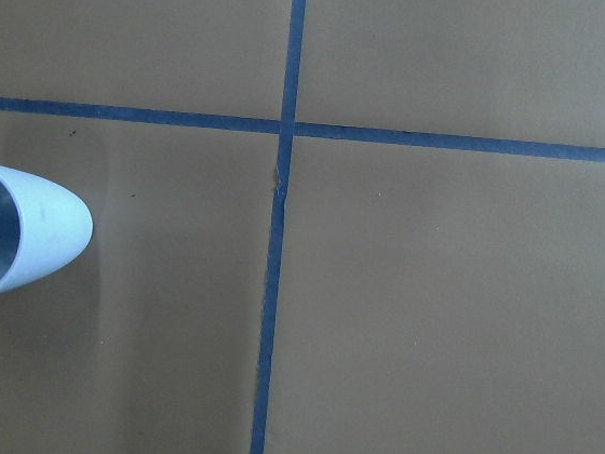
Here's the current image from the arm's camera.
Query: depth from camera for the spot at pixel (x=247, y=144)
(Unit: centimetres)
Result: 37.2 centimetres.
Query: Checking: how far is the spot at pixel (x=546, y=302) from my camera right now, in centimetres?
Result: 36.4 centimetres.
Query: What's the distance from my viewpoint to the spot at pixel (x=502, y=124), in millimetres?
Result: 362 millimetres.
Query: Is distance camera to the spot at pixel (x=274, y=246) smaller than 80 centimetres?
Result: Yes.
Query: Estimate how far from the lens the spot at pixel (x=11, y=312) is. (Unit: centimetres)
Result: 38.4 centimetres.
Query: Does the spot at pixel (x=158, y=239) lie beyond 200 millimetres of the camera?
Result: Yes.
